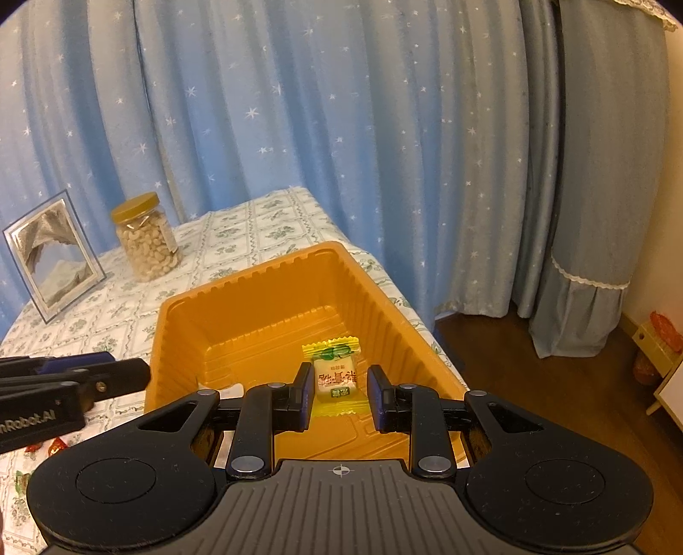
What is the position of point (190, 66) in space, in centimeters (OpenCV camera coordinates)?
(-36.9, -56.4, 57.2)

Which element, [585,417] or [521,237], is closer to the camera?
[585,417]

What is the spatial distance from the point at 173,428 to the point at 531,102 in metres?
1.20

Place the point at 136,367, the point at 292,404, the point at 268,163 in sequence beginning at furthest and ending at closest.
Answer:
the point at 268,163, the point at 136,367, the point at 292,404

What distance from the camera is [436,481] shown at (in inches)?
2.12

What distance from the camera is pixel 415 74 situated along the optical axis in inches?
27.46

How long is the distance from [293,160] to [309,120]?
0.13 meters

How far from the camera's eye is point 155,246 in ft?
1.58

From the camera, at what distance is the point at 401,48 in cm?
61.4

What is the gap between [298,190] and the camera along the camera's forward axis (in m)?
0.74

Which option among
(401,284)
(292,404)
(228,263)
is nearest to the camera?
(292,404)

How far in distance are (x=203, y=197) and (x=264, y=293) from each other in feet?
1.86

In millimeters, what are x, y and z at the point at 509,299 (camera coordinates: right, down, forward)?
(731, 16, 1249)

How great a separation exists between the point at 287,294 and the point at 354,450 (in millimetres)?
186

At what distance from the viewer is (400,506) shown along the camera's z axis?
46mm

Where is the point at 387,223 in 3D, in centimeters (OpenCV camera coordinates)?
(14.9, -22.5, 98.1)

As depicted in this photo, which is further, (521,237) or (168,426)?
(521,237)

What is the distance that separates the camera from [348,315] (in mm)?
319

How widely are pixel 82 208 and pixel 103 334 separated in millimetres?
524

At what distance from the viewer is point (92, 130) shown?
0.57 m

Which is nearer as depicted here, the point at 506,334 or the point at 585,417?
the point at 585,417

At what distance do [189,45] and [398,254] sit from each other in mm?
879

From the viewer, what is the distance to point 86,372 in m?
0.11
